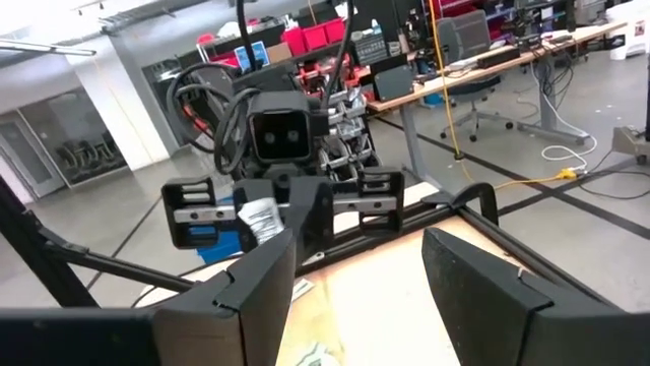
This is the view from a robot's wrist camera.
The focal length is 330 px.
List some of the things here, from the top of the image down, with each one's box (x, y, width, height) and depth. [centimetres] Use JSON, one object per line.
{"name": "black office chair", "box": [437, 10, 77, 132], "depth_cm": 334.9}
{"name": "red storage bin", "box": [323, 18, 22, 26], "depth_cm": 205.7}
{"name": "wooden desk", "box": [368, 21, 259, 164], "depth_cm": 240.3}
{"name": "red storage bin", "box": [303, 24, 25, 27], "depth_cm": 205.6}
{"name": "red storage bin", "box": [281, 27, 26, 30], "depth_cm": 204.7}
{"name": "black office chair", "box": [54, 146, 24, 24], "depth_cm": 540.8}
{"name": "wooden desk", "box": [277, 218, 243, 148], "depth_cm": 51.5}

